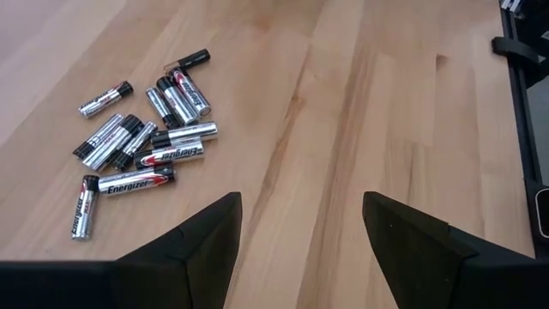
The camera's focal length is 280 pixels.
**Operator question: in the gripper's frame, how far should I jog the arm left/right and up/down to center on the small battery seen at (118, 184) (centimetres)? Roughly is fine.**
left: 12 centimetres, then down: 3 centimetres

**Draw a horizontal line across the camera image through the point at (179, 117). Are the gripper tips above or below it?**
below

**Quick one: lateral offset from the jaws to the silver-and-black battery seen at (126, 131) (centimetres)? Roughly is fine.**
left: 12 centimetres

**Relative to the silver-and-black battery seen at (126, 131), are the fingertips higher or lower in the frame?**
lower

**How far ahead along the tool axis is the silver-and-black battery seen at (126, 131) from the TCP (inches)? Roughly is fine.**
4 inches

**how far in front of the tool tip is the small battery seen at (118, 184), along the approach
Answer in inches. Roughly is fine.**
3 inches

